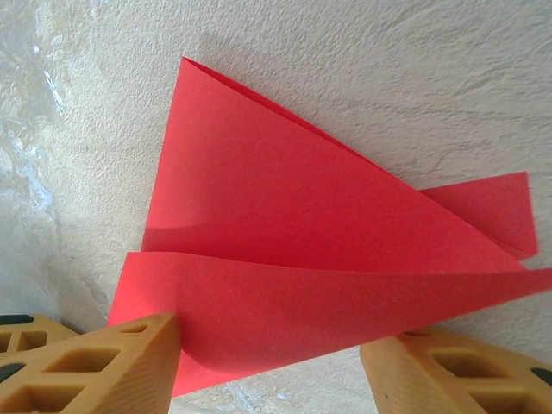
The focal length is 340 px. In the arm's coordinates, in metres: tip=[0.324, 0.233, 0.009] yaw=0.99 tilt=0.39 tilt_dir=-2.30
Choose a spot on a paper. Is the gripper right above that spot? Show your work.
Paper: pixel (307, 254)
Going straight down, the gripper lands at: (276, 327)
Error right in the picture ≈ 0.007 m
Error up in the picture ≈ 0.025 m
Picture right, in the arm's axes = (cos(yaw), sin(yaw)) = (cos(0.99), sin(0.99)) = (0.549, 0.836)
Picture up, in the arm's axes = (-sin(yaw), cos(yaw)) = (-0.836, 0.549)
Move = error right * picture right + error up * picture up = 0.007 * (0.549, 0.836) + 0.025 * (-0.836, 0.549) = (-0.017, 0.020) m
Target = tip + move = (0.324, 0.233) + (-0.017, 0.020) = (0.307, 0.253) m
Distance to move = sqrt((-0.017)^2 + 0.020^2) = 0.026 m
Lined up (within 0.02 m)? 0.026 >= 0.02, so no
